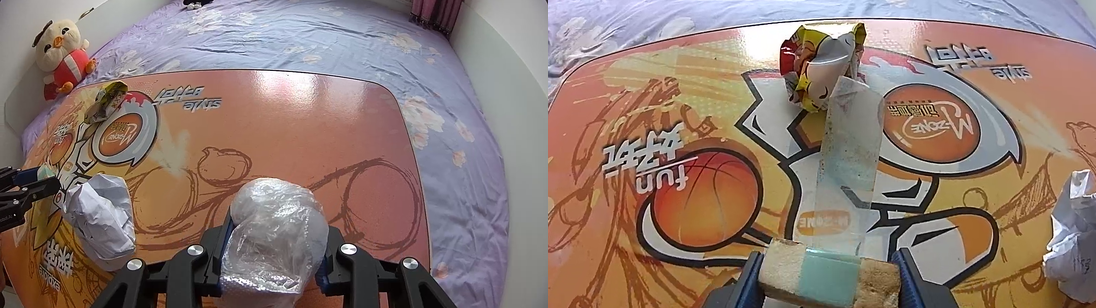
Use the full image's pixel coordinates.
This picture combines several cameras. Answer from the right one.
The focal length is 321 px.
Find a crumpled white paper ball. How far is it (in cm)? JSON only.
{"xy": [1093, 237], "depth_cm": 11.1}
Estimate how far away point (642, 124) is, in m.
0.170
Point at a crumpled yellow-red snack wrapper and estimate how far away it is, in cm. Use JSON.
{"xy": [822, 64], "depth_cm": 16.3}
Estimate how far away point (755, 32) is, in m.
0.218
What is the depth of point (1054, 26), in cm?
71.5
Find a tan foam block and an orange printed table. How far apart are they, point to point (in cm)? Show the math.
Tan foam block: pixel (779, 277), depth ~ 10.2 cm
Orange printed table: pixel (596, 159), depth ~ 15.7 cm
Gap across the image ~ 13.2 cm
Depth gap = 15.7 - 10.2 = 5.5 cm
Straight-line distance = sqrt(gap across the image**2 + depth gap**2) = sqrt(13.2**2 + 5.5**2) = 14.3 cm
